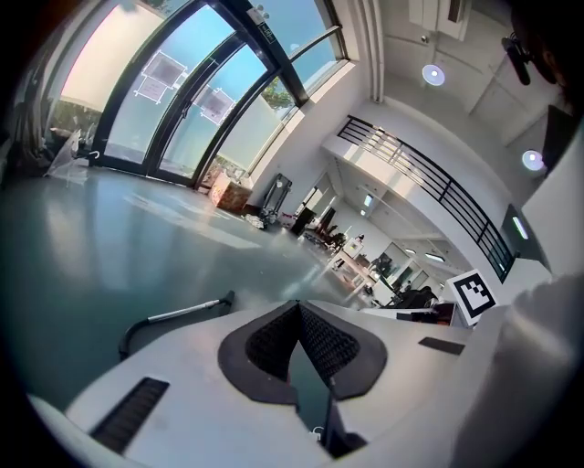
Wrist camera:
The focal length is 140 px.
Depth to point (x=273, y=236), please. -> approx. 278cm
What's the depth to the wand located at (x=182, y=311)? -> approx. 62cm
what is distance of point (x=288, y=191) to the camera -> approx. 355cm
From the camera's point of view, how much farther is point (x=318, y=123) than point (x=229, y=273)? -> approx. 149cm
